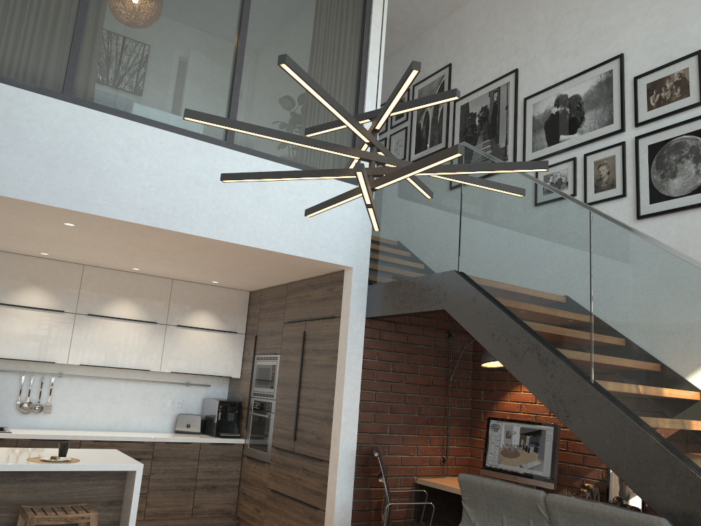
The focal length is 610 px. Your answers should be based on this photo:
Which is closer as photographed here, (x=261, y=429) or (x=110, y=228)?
(x=110, y=228)

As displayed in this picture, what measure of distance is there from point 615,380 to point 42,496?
11.2ft

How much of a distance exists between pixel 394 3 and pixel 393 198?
2859mm

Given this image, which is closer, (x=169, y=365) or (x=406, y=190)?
(x=406, y=190)

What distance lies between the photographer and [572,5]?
17.3 ft

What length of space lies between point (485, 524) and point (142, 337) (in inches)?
154

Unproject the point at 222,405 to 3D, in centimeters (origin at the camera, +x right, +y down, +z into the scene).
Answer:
(-131, 146, 622)

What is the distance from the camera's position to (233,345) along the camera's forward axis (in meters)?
6.52

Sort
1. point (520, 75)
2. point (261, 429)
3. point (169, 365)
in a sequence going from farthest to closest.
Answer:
point (261, 429) → point (169, 365) → point (520, 75)

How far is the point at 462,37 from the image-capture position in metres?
6.52

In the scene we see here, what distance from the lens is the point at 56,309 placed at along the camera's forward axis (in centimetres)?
563

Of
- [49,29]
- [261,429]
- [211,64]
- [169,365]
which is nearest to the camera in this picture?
[49,29]

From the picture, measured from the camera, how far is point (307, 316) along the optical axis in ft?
18.0

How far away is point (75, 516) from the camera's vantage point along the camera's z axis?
349 centimetres

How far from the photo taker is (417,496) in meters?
5.00

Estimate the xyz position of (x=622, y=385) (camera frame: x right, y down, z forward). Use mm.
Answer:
(1354, 612, 3021)

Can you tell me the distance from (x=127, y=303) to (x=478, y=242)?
3647 mm

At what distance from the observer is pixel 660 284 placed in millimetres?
2946

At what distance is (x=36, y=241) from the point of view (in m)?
4.92

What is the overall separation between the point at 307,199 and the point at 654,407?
114 inches

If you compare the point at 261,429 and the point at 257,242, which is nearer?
the point at 257,242

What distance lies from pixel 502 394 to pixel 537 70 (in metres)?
2.91

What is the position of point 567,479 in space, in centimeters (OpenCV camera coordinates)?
(161, 160, 451)
